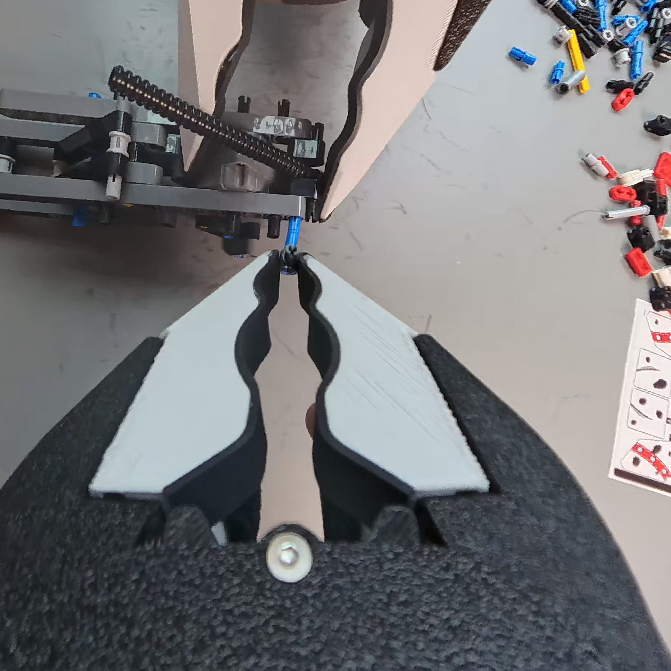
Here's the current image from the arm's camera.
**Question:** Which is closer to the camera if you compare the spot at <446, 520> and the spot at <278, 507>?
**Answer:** the spot at <446, 520>

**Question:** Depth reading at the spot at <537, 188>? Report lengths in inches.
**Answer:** approx. 9.7 inches

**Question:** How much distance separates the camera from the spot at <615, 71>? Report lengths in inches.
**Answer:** approx. 10.4 inches

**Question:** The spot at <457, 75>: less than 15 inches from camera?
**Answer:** yes

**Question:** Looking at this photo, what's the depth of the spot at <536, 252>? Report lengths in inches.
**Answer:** approx. 9.7 inches

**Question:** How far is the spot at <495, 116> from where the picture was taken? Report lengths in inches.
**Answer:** approx. 9.4 inches

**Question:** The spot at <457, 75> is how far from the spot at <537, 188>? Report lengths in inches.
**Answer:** approx. 3.2 inches

